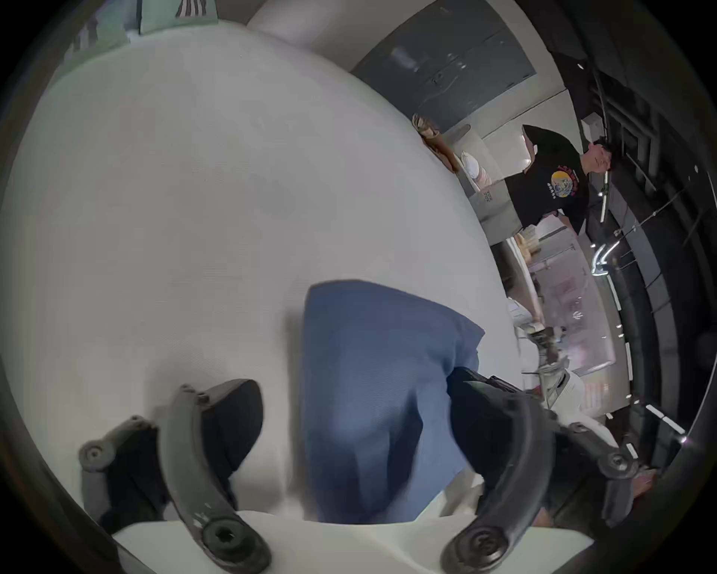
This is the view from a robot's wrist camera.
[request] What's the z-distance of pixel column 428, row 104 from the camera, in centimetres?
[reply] 191.3
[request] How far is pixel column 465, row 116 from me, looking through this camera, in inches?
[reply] 77.8
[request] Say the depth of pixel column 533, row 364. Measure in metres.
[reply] 2.859
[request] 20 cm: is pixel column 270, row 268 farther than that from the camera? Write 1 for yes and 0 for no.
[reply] 0
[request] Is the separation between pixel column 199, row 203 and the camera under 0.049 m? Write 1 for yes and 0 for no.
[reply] 0
